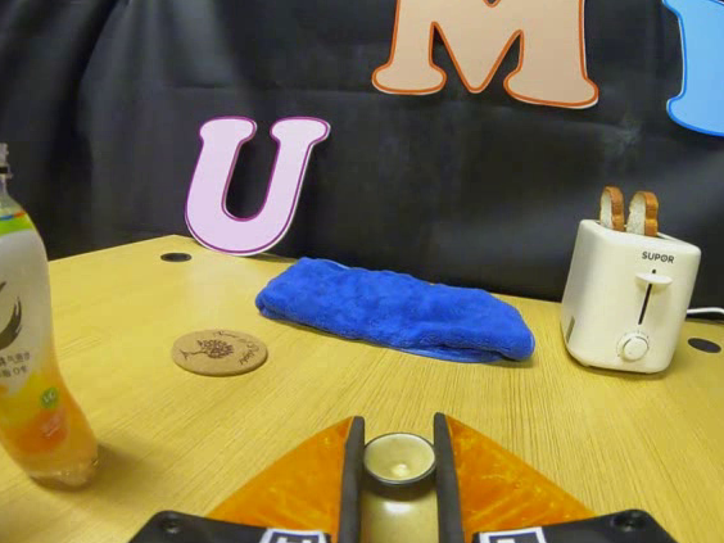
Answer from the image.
How far from the camera would you say the teacup lid near (401, 461) is? [centimetres] Just the number. 12.1
I want to know how far the spot at (587, 496) is from the camera. [centimetres] Just the number. 20.5
depth from camera for the spot at (249, 62)
[centimetres] Just the number. 73.8
